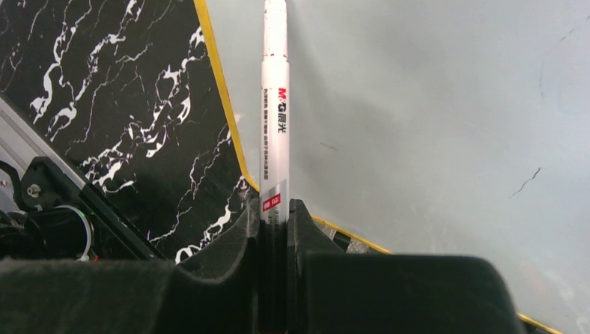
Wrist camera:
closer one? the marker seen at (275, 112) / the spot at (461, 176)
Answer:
The marker seen at (275, 112).
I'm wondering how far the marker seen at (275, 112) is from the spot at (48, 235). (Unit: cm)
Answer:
About 30.9 cm.
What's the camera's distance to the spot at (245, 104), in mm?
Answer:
About 184 mm.
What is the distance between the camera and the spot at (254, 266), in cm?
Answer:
About 8.1 cm.
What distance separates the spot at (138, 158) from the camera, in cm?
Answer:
About 34.2 cm.
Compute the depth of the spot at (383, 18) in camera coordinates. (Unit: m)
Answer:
About 0.108 m.
